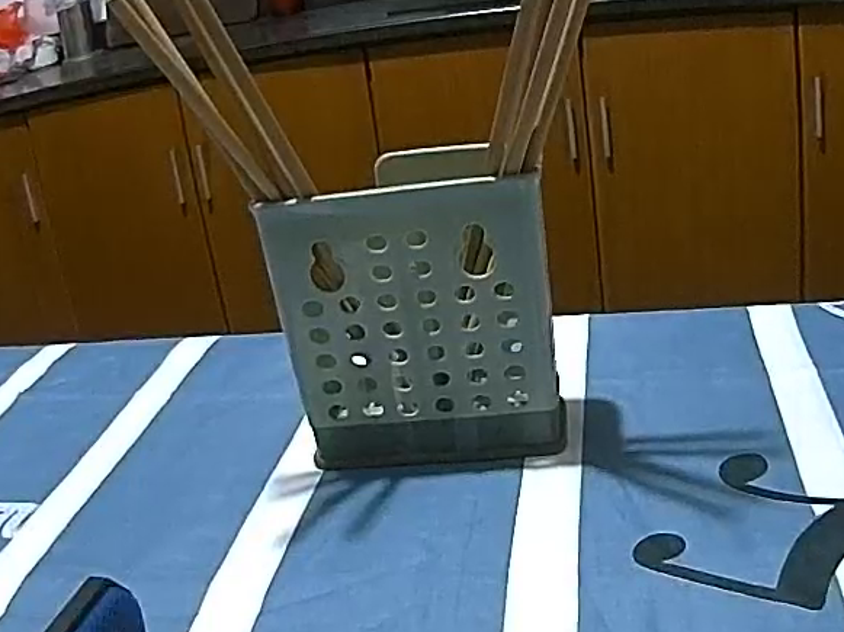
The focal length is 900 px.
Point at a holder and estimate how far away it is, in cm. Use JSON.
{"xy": [411, 292], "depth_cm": 40.9}
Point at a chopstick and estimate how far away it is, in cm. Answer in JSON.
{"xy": [137, 18], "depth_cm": 32.2}
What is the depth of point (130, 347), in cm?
62.2
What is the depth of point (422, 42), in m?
1.519
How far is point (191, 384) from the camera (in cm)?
55.8
